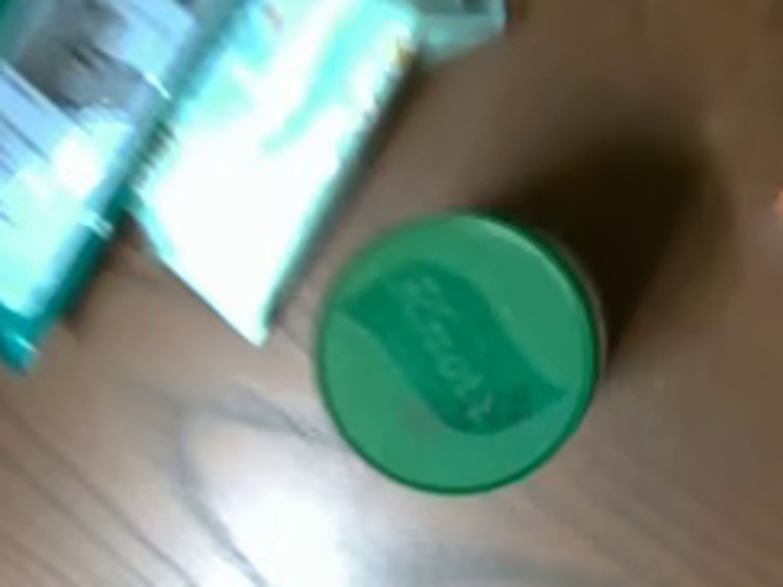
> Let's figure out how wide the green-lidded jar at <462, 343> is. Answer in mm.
63 mm
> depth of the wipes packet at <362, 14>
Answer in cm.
29.1 cm
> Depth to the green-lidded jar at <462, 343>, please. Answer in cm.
23.8 cm
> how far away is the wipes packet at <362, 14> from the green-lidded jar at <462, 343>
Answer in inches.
4.3 in
